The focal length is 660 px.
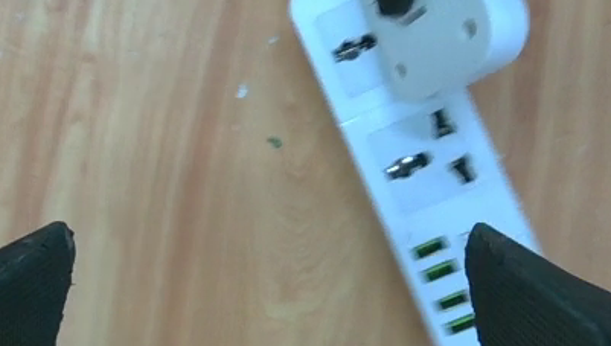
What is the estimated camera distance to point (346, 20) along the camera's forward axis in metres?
0.24

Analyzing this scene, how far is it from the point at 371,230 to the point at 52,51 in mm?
151

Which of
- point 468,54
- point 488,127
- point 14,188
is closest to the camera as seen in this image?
point 468,54

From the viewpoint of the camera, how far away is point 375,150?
25.2 centimetres

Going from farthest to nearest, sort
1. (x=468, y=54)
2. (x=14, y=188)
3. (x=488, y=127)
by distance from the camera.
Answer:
(x=488, y=127) > (x=14, y=188) > (x=468, y=54)

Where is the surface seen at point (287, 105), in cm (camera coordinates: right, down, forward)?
(-0.8, -2.9, 27.8)

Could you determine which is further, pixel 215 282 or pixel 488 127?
pixel 488 127

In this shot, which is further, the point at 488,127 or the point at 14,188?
the point at 488,127

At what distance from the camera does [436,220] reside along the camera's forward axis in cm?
25.5

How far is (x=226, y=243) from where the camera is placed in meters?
0.27

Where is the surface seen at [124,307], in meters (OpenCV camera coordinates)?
(-0.072, 0.053, 0.259)

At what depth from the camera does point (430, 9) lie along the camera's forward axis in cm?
21.2

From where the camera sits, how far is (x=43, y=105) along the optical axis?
0.844 ft

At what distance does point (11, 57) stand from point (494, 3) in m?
0.18

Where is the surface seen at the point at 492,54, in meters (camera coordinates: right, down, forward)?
(0.056, -0.036, 0.196)

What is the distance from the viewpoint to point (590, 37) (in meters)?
0.31

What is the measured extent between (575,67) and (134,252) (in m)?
0.22

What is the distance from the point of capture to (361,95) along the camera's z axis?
9.84 inches

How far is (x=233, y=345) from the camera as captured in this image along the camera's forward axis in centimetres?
26.6

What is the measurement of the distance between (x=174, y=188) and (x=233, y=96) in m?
0.04

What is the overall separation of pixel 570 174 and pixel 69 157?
221 millimetres

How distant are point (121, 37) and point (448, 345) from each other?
17.9cm
